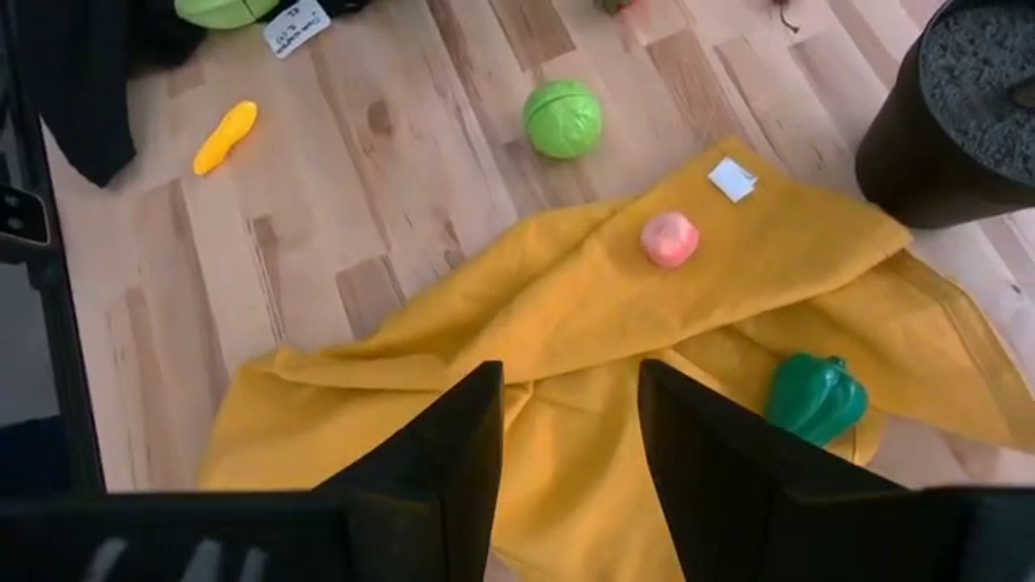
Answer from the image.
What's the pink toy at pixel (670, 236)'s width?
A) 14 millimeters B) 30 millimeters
B)
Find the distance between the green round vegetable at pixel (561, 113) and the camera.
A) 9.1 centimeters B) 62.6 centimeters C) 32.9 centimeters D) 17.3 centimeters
C)
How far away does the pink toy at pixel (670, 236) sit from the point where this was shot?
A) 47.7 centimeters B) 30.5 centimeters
B)
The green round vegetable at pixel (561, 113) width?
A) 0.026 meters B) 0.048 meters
B)
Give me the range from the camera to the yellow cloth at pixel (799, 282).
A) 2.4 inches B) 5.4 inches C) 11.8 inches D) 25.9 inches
C)
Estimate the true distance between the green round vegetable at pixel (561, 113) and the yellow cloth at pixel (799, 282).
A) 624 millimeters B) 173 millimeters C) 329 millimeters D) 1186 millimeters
B)
